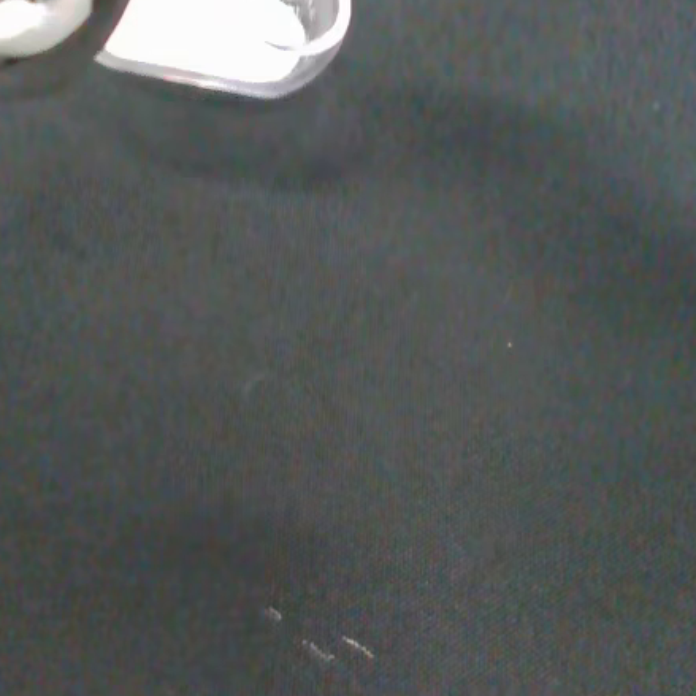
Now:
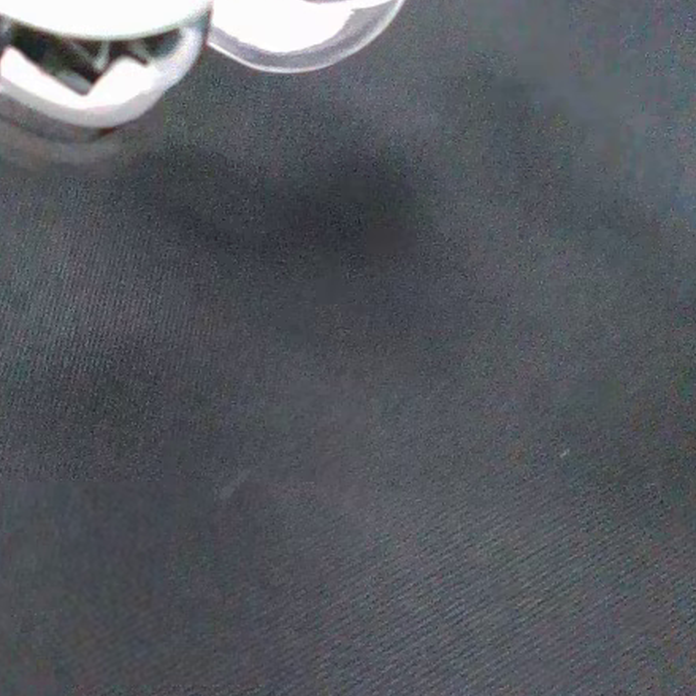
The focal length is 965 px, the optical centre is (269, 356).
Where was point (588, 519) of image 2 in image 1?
[529, 392]
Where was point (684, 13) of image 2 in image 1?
out of view
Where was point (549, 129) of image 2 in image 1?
[511, 66]
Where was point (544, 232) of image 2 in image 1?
[503, 159]
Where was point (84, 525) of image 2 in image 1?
[146, 416]
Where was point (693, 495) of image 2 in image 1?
[615, 370]
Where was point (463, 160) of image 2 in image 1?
[436, 101]
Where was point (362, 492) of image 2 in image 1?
[353, 381]
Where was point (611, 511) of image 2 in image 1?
[547, 385]
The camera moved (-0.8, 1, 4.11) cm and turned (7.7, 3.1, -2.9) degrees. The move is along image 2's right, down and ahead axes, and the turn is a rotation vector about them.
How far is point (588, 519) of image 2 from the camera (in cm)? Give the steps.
Same point in image 1: (529, 392)
Lens distortion: small
With the camera's turn undone = (529, 392) rotated by (-7.7, -3.1, 2.9) degrees = (472, 534)
Shift in x = 472 - 588 = -116 px
Pixels from centre = 472 - 269 = 203 px
Depth = (focal length * move right - pixels from centre * move ahead) / shift = (965 * (-0.8) - 203 * 4.11) / (-116) = (-772 - 834.33) / (-116) = -1606.33 / (-116) = 13.8 cm
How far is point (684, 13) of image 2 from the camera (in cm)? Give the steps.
Same point in image 1: out of view, so can't triangulate
Depth by eye ≈ 19.9 cm
